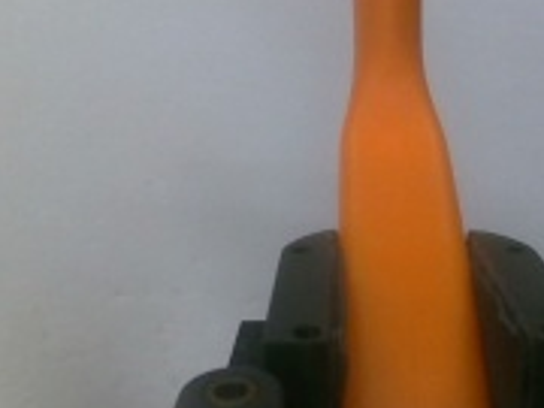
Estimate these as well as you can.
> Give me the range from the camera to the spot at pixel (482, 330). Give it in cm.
About 9.0 cm
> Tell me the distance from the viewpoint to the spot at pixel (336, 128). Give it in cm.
About 23.9 cm
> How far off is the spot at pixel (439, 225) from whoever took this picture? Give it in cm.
About 11.2 cm
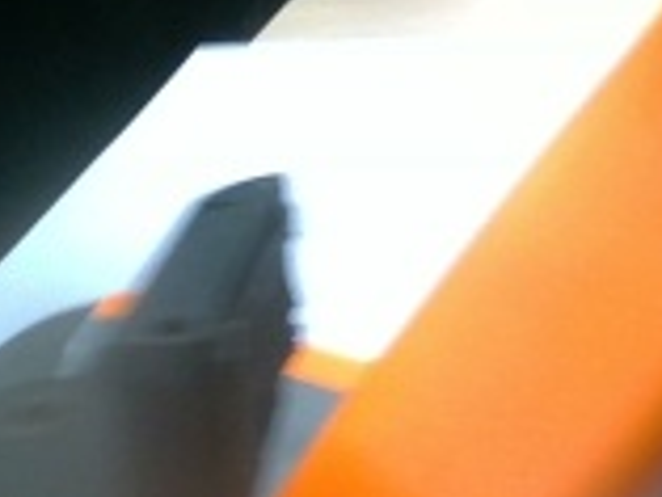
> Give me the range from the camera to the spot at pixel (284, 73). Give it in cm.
About 49.5 cm
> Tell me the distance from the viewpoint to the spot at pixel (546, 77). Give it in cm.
About 38.6 cm
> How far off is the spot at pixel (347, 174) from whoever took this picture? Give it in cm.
About 40.3 cm
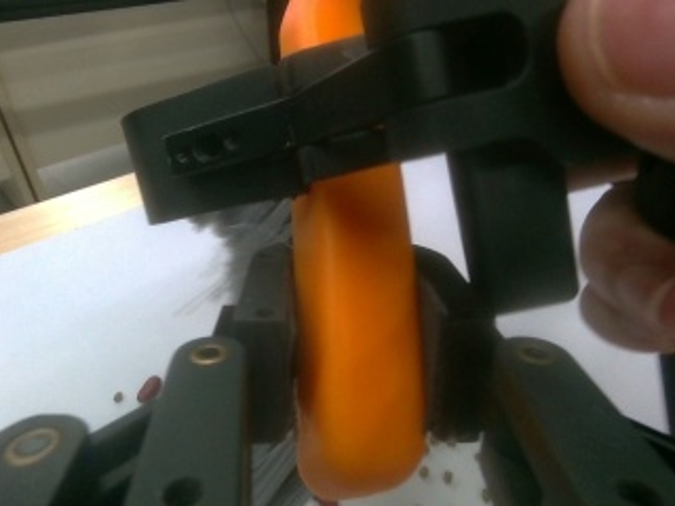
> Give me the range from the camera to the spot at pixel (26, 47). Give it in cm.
About 113.8 cm
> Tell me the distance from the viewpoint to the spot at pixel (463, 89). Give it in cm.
About 6.6 cm
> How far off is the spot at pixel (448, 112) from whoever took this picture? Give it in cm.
About 6.6 cm
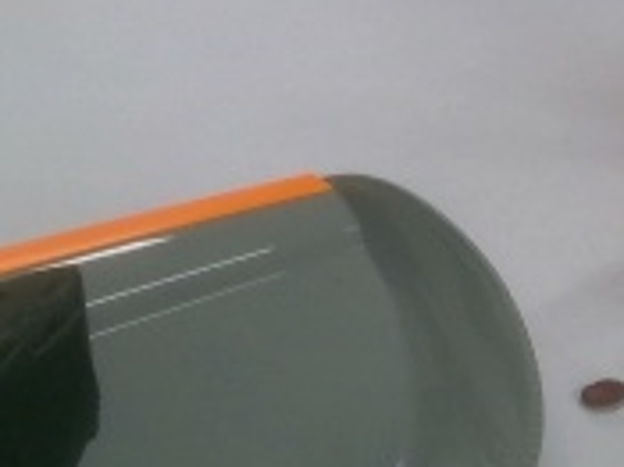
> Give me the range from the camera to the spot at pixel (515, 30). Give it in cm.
About 39.4 cm
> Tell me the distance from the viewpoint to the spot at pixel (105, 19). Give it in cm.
About 34.2 cm
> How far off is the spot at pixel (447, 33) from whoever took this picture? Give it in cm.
About 37.8 cm
